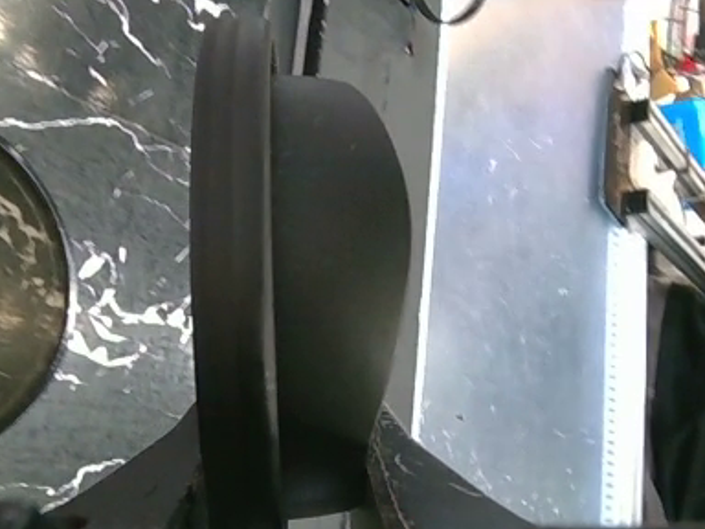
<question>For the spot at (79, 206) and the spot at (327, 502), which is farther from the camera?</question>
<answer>The spot at (79, 206) lies farther out.</answer>
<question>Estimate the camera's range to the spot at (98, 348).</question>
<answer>About 297 millimeters from the camera.</answer>
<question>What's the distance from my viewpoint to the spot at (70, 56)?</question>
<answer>Close to 301 millimeters.</answer>
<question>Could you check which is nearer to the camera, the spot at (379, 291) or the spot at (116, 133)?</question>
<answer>The spot at (379, 291) is closer to the camera.</answer>
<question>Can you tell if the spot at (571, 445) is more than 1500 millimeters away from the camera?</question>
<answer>nope</answer>
